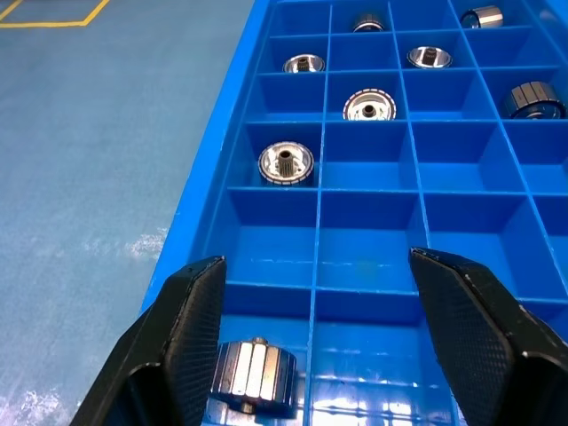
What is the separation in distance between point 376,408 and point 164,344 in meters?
0.128

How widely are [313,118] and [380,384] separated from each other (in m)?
0.183

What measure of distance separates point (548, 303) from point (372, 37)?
22.3 cm

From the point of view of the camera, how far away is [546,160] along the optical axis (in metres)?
0.221

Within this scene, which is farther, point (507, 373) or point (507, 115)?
point (507, 115)

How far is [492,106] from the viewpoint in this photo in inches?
8.52

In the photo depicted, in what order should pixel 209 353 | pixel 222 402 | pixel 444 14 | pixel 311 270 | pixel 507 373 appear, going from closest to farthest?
pixel 507 373, pixel 209 353, pixel 222 402, pixel 311 270, pixel 444 14

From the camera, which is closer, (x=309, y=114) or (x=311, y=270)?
(x=311, y=270)

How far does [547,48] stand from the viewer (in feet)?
0.794

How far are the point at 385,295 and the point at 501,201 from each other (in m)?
0.083

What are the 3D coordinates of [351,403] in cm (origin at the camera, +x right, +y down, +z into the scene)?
(3.1, 8.5, 15.6)

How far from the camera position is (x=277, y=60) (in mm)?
281

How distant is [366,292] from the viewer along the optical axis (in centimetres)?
15.2

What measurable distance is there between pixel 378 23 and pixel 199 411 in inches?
12.14

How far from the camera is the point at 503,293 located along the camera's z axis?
0.233 ft

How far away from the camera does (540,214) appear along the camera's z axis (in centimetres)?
17.9

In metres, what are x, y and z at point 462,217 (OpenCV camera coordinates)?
(0.098, 0.001, 0.188)

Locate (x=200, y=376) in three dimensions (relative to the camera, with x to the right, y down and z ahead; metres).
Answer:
(-0.018, 0.035, 0.076)

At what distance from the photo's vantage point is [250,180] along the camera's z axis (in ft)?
0.730

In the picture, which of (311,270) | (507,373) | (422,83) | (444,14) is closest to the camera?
(507,373)

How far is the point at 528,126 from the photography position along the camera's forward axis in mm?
205

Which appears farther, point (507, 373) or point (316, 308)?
point (316, 308)

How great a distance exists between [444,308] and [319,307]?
88 mm
